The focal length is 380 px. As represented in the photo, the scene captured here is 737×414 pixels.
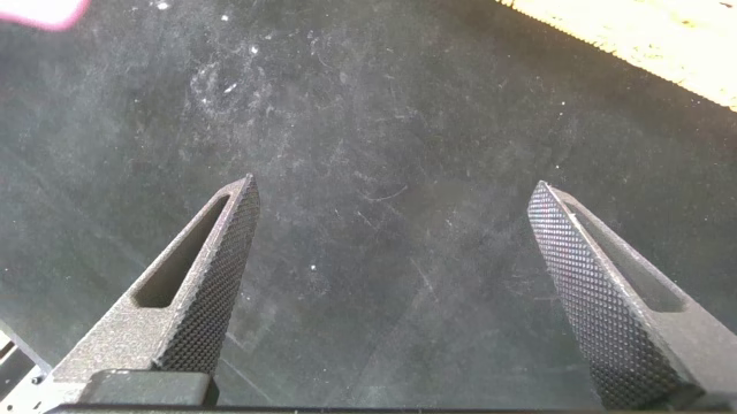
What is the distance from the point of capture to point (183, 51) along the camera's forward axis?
31.2cm

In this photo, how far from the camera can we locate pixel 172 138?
0.315 meters

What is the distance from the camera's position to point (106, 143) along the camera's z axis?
1.092 feet

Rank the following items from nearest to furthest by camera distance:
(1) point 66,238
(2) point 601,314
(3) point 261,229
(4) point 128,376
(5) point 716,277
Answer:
(4) point 128,376 → (2) point 601,314 → (5) point 716,277 → (3) point 261,229 → (1) point 66,238

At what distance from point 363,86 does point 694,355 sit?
242 millimetres

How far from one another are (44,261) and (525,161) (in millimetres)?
436

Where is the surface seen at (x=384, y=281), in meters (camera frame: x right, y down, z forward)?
(0.013, 0.050, 0.269)

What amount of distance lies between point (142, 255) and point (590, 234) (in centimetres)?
34.1

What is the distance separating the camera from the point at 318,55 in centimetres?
28.0

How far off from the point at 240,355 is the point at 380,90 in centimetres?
23.6

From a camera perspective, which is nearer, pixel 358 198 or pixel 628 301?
pixel 628 301

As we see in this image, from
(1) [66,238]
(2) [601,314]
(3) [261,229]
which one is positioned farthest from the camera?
(1) [66,238]

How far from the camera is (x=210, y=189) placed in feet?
1.005

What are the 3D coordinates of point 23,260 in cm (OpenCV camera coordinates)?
(-33.6, 4.9, 36.3)

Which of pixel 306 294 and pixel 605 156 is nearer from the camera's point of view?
pixel 605 156

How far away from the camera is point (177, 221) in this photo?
0.315 metres

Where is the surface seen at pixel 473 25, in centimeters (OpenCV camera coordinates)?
(7.2, -12.5, 25.0)

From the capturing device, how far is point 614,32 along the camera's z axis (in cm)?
20.9

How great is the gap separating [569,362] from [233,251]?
0.227 meters

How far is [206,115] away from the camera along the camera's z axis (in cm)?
30.6

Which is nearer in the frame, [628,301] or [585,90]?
[628,301]

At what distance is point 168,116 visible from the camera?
1.036 ft
